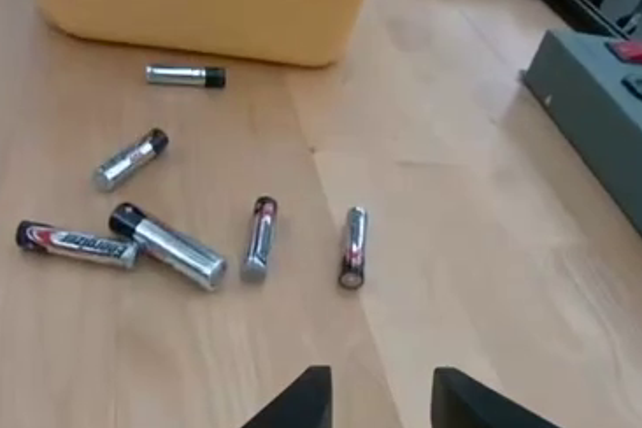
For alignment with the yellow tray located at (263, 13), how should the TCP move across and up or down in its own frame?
The gripper should go 4.9 centimeters to the left and 8.8 centimeters up.
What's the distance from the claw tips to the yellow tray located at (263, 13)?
I'd put it at 27.0 centimeters.
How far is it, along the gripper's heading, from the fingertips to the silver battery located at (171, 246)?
Roughly 11.3 centimeters.
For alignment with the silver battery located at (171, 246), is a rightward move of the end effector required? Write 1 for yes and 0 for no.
0
